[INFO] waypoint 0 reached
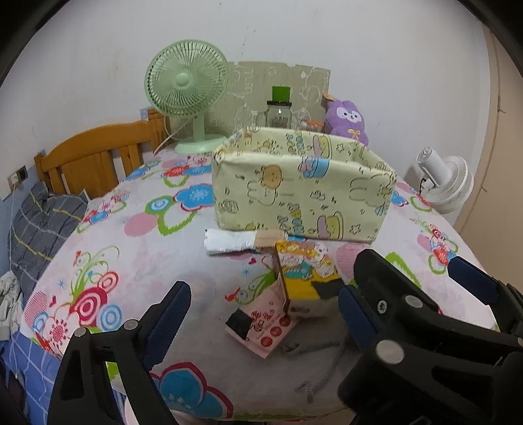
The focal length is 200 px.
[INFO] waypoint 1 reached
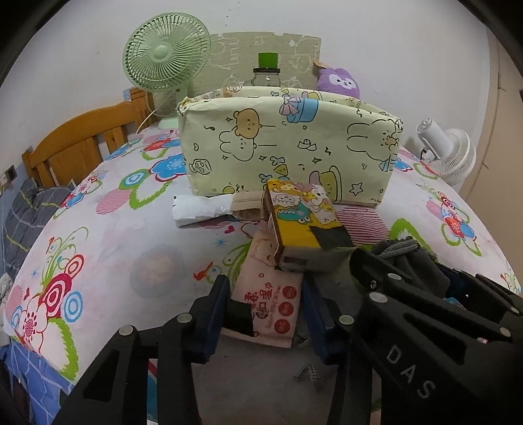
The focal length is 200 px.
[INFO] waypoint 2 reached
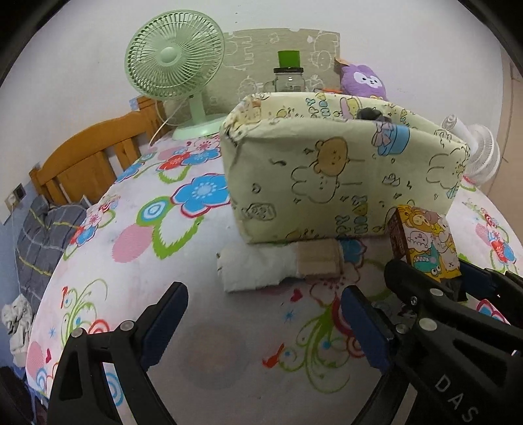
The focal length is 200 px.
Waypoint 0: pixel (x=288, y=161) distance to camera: 17.6 centimeters
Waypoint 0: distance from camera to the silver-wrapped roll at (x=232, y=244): 20.5 centimeters
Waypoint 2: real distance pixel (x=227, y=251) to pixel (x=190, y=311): 5.1 centimeters
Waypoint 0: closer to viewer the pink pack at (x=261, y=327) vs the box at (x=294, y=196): the pink pack
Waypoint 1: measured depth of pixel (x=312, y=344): 9.8 centimeters
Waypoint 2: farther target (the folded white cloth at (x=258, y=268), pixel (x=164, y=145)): pixel (x=164, y=145)
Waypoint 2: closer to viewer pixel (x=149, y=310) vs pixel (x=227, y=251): pixel (x=149, y=310)
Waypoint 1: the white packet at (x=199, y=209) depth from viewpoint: 16.2 centimeters
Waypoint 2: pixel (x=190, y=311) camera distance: 12.6 centimeters
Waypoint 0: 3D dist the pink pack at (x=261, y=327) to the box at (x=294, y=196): 12.6 centimeters
